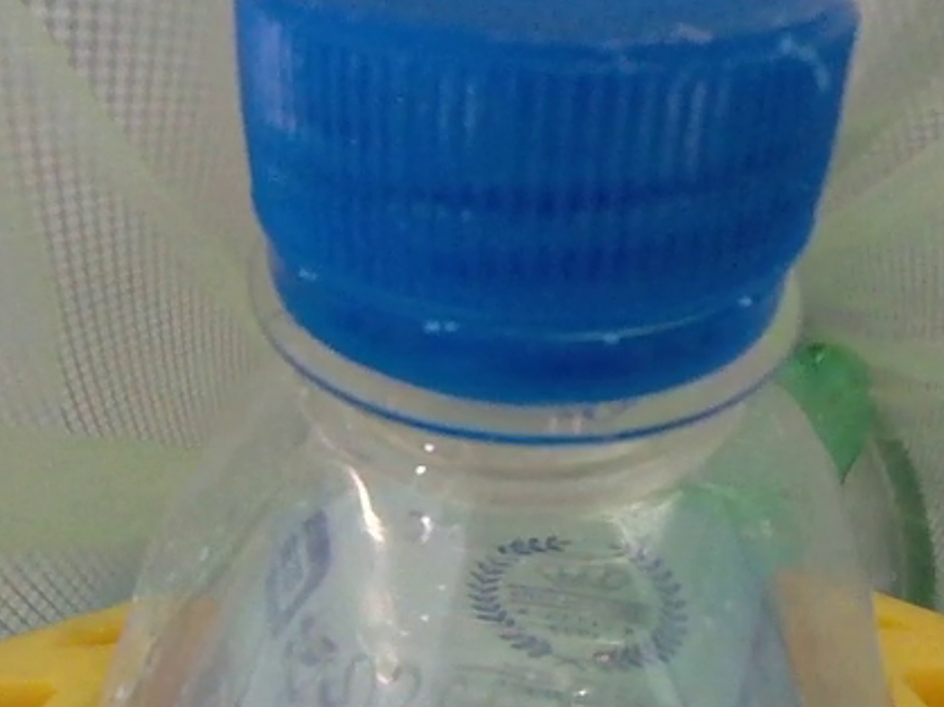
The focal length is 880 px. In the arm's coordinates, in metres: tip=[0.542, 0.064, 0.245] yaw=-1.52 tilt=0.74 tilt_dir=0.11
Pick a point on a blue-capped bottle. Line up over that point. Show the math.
Blue-capped bottle: pixel (528, 584)
Going straight down, the gripper lands at: (479, 626)
Gap right in the image ≈ 0.005 m
Gap up in the image ≈ 0.005 m
Image right, in the arm's axes = (cos(yaw), sin(yaw)) = (cos(-1.52), sin(-1.52)) = (0.051, -0.999)
Image up, in the arm's axes = (-sin(yaw), cos(yaw)) = (0.999, 0.051)
Move = gap right × image right + gap up × image up = 0.005 × (0.051, -0.999) + 0.005 × (0.999, 0.051) = (0.005, -0.005) m
Target = tip + move = (0.542, 0.064) + (0.005, -0.005) = (0.547, 0.059) m
Length of the move = √(0.005² + (-0.005)²) = 0.007 m
Lined up before moving (within 0.02 m)? 0.007 < 0.02, so yes
